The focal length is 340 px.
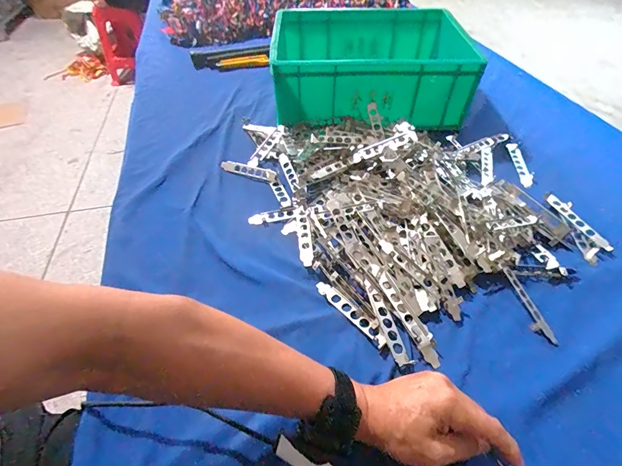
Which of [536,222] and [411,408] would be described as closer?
[411,408]

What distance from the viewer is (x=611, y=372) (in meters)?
0.398

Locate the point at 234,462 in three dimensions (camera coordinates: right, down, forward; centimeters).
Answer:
(-7.6, 22.8, 34.1)

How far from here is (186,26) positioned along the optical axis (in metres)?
1.077

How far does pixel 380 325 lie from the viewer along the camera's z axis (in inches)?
16.63

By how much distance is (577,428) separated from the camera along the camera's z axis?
0.356 metres

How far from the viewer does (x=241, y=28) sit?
112.6 centimetres

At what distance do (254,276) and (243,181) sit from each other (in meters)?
0.224

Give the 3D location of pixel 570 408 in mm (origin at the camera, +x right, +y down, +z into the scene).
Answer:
(277, 187, 368)

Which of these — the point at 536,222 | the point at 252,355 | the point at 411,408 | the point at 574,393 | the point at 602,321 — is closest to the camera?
the point at 252,355

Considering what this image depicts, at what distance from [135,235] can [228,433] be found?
0.338m

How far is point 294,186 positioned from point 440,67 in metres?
0.353

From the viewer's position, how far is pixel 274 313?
0.444 m

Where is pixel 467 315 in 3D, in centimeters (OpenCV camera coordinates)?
(20.0, 10.5, 44.0)

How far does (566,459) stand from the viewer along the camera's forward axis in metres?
0.336

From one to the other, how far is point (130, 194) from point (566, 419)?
0.679 m

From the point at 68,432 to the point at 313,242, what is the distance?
38.2cm

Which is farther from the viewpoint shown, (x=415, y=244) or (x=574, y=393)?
(x=415, y=244)

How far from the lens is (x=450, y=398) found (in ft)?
0.985

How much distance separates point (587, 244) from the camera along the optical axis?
516 millimetres

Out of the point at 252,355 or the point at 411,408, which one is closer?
the point at 252,355

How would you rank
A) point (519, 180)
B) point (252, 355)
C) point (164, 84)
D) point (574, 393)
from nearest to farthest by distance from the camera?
point (252, 355) < point (574, 393) < point (519, 180) < point (164, 84)

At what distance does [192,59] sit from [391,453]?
3.493 ft
